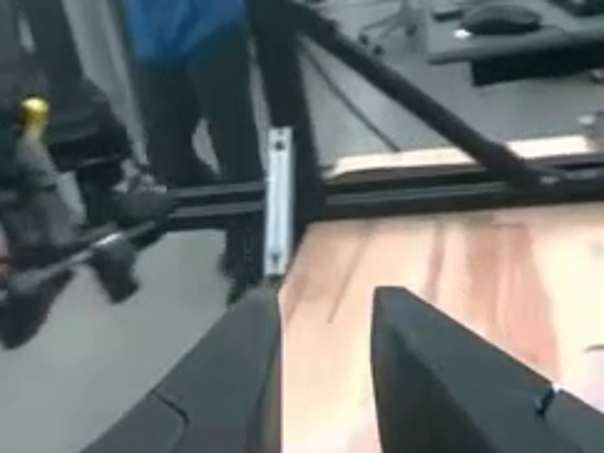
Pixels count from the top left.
Find the depth of point (597, 68).
=> Estimated at 1.157 meters.
Tell me the distance from the viewpoint to point (75, 168).
=> 0.926 meters or so.
How far does point (314, 387) sit from point (580, 138)?
=> approx 0.473 meters
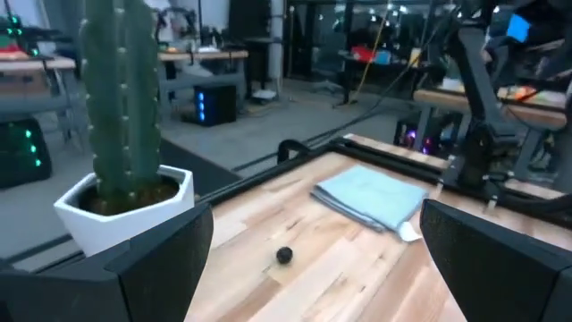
Find the depth of point (449, 183).
=> Estimated at 0.660 meters.
Tell me the distance from the viewpoint to point (175, 287).
=> 0.080 meters or so.
How far does point (374, 182) sit from point (175, 287)?
=> approx 0.627 meters
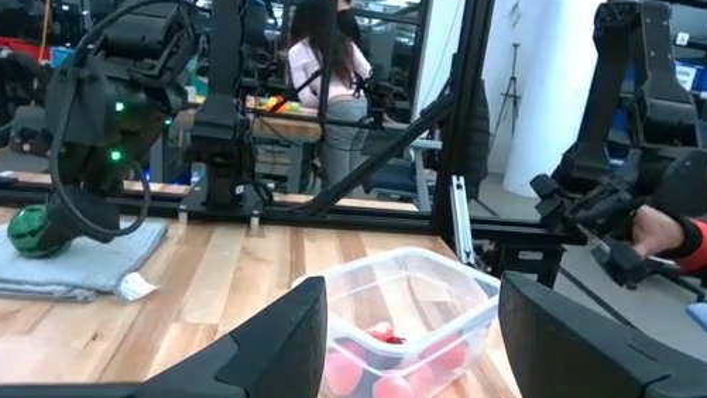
Find the depth of point (572, 170).
=> Estimated at 0.781 meters.
Tell me the distance from the viewpoint to point (563, 136).
=> 4.406 meters or so.
How far does point (503, 103) sit from point (572, 170)?
=> approx 4.330 meters
